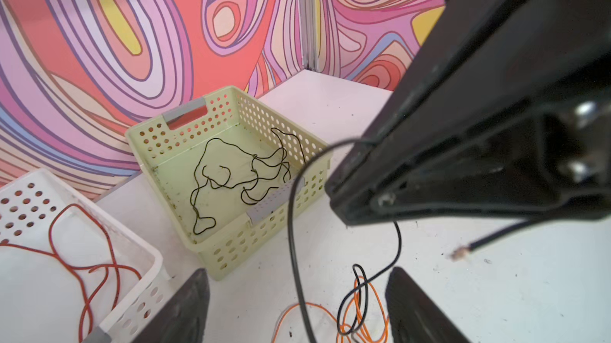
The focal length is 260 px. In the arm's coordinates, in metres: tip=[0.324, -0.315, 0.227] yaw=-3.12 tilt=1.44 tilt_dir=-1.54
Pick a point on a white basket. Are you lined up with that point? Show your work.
White basket: pixel (2, 315)
Going straight down, the gripper lands: below the picture
Offset right in the picture ≈ -0.360 m
Offset up in the picture ≈ 0.097 m
Picture right, in the arm's axes = (cos(yaw), sin(yaw)) = (cos(-3.12), sin(-3.12)) = (-1.000, -0.022)
Picture up, in the arm's axes = (-sin(yaw), cos(yaw)) = (0.022, -1.000)
Move = offset right × picture right + offset up × picture up = -0.360 × (-1.000, -0.022) + 0.097 × (0.022, -1.000) = (0.362, -0.089) m
Goal = tip + move = (0.324, -0.315) + (0.362, -0.089) = (0.686, -0.404) m
Distance to move = √(0.362² + (-0.089)²) = 0.373 m
Lined up (within 0.02 m)? 0.373 ≥ 0.02, so no
